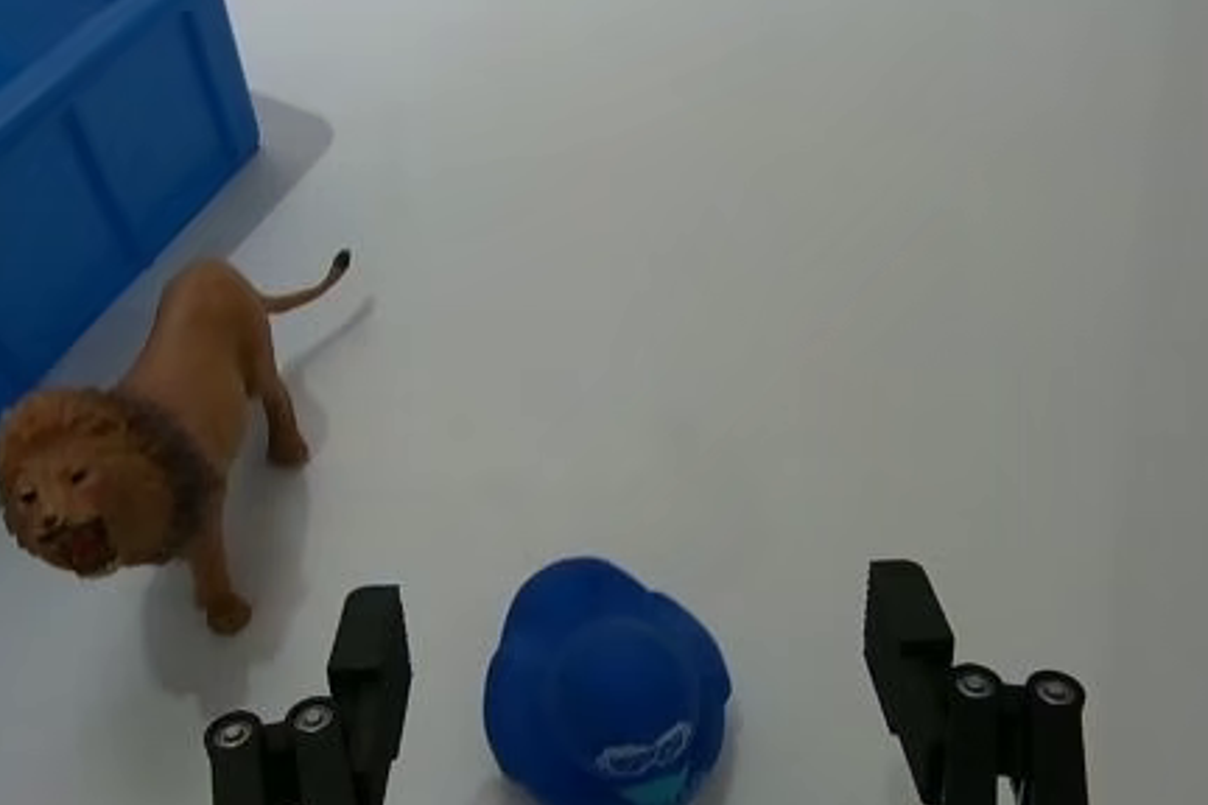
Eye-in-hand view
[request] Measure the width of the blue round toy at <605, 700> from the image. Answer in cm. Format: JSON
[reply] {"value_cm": 4.6}
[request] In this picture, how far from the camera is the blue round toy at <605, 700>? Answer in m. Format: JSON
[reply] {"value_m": 0.190}
